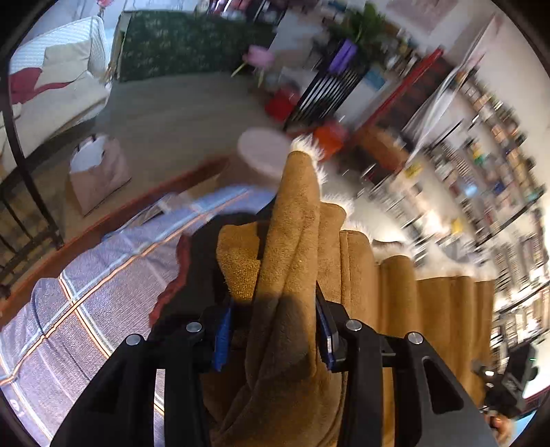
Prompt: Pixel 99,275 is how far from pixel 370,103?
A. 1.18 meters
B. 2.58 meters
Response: B.

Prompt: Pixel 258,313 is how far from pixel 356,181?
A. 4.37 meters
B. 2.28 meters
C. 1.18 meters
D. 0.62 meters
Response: B.

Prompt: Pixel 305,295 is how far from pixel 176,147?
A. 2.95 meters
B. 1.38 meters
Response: B.

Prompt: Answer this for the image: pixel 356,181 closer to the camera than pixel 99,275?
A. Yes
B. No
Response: B.

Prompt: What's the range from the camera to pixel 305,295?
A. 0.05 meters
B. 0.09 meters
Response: B.

